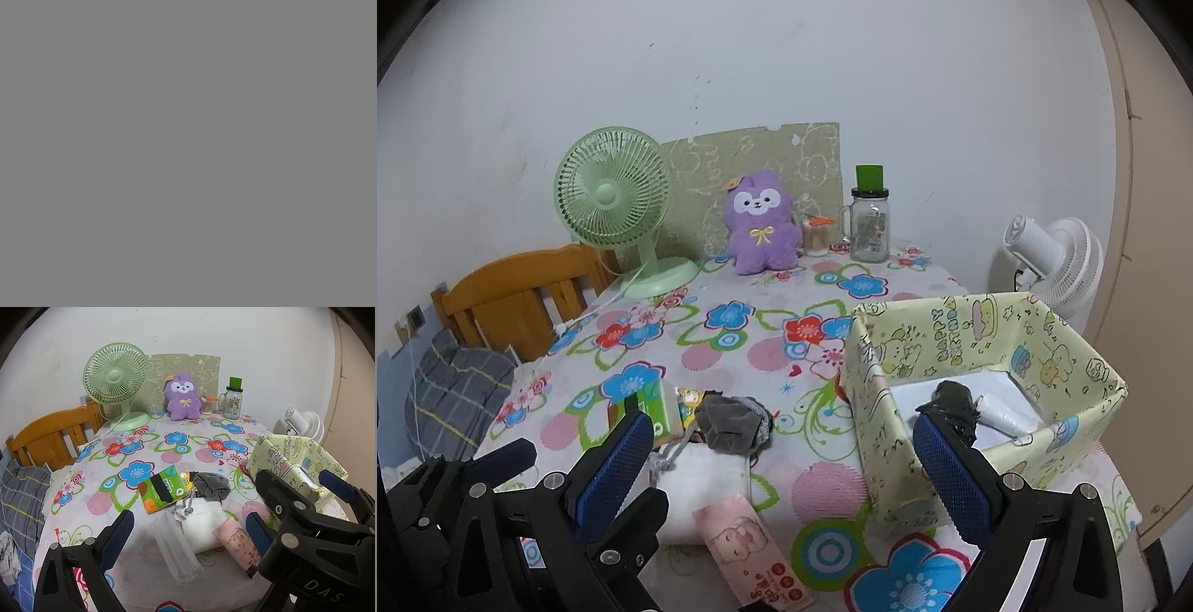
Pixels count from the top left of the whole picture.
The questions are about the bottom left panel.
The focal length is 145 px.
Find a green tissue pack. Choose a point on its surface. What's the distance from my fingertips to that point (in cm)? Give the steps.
Where the fingertips would meet: pixel (188, 508), depth: about 13.1 cm
Green tissue pack: pixel (162, 489), depth: about 21.7 cm
Ahead = object depth - fingertip depth = 21.7 - 13.1 = 8.6 cm
Right of the fingertips: about -4.1 cm
Down from the fingertips: about -0.7 cm
Total distance = sqrt(ahead^2 + right^2 + down^2) = sqrt(8.6^2 + (-4.1)^2 + (-0.7)^2) = 9.6 cm
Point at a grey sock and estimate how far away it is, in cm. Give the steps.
Position in the image: (213, 485)
Edge pixels: (194, 485), (230, 487)
Apparent size = sqrt((230 - 194)^2 + (487 - 485)^2) = 36 px
Actual size: about 5.7 cm
Distance from the camera = focal length * actual size / apparent size = 145 * 5.7 / 36 = 23.0 cm
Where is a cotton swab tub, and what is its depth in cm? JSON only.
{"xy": [206, 405], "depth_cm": 58.4}
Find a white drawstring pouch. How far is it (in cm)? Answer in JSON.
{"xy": [204, 527], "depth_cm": 18.7}
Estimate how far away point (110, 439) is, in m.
0.427
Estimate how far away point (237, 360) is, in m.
0.527
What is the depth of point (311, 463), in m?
0.276
